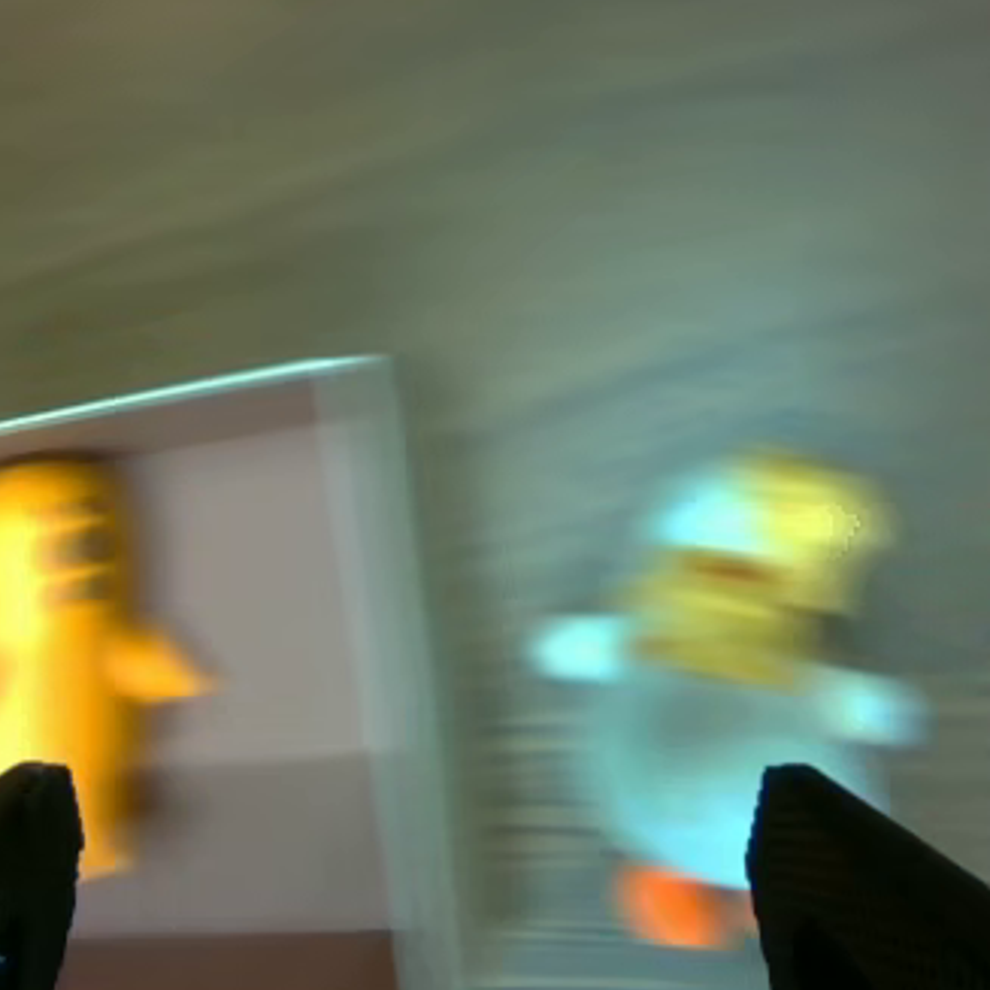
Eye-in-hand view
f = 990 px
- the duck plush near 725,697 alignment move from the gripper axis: Right: 9.7 centimeters; down: 11.4 centimeters.
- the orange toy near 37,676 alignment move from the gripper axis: Left: 12.2 centimeters; down: 13.2 centimeters.
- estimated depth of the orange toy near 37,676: 33.1 centimeters.
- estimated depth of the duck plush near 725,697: 29.3 centimeters.
